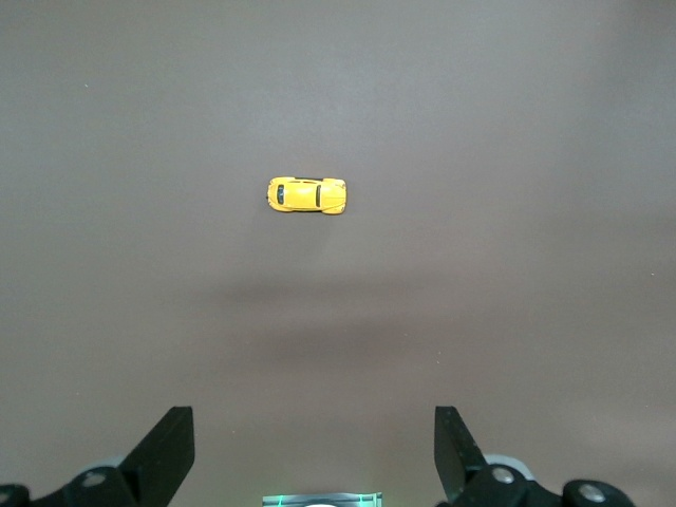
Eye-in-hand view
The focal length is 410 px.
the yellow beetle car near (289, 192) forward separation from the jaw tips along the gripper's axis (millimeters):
381
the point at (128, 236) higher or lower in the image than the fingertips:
higher
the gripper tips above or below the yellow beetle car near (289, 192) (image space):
below
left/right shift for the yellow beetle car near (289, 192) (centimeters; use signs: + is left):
6
